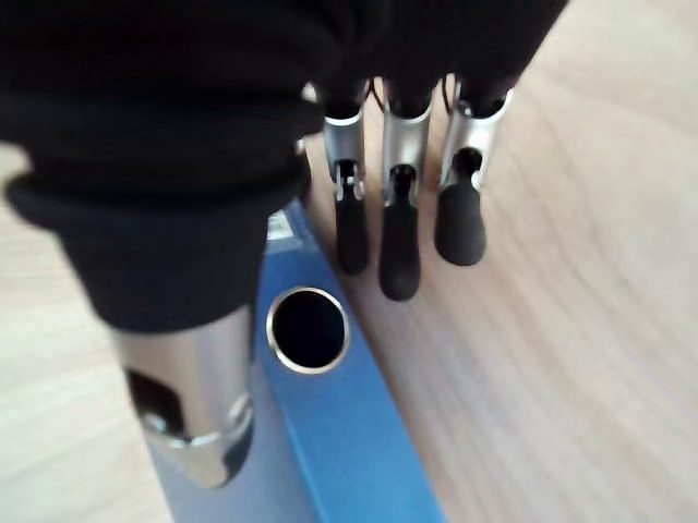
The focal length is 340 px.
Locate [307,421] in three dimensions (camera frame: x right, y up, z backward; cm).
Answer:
(-0.8, -4.6, -11.1)

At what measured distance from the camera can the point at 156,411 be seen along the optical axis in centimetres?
7.9

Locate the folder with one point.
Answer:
[337,437]

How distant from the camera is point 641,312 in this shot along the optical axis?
0.15 metres

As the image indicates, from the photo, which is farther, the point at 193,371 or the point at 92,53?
the point at 193,371

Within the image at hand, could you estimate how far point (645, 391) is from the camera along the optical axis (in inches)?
5.59

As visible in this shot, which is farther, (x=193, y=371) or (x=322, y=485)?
(x=322, y=485)

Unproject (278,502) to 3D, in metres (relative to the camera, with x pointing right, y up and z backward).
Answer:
(-0.017, -0.073, -0.112)

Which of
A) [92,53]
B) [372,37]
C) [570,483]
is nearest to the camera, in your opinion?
[92,53]

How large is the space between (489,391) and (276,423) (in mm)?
95

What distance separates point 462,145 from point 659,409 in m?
0.14

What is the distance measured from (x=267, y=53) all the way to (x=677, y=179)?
193mm

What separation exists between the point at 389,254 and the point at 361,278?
2.2 cm

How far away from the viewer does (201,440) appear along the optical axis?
0.08 m

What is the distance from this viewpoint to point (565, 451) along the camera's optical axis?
143 mm

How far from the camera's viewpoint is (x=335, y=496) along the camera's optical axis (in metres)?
0.10

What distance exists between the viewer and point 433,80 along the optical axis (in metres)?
0.10

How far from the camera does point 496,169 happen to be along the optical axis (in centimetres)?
16.7
